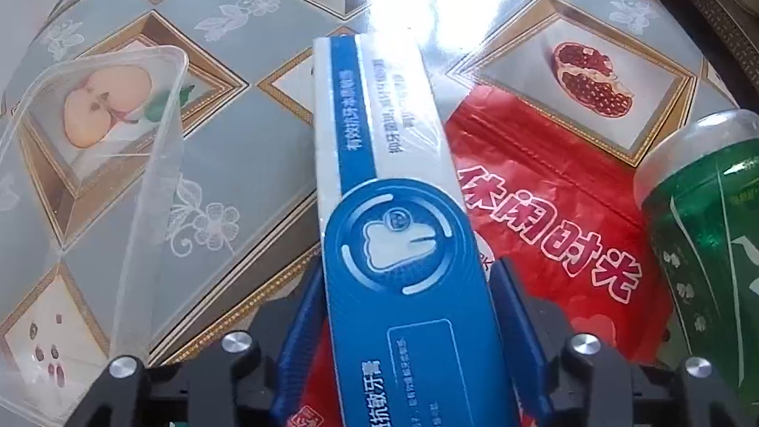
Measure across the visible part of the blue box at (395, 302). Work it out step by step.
True size ~ 4.3 cm
Opposite edges: (329, 316), (486, 284)
Size in pixels = sqrt((486 - 329)**2 + (316 - 284)**2) = 160 px
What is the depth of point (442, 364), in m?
0.091
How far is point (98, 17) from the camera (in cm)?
22.3
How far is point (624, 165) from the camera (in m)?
0.185
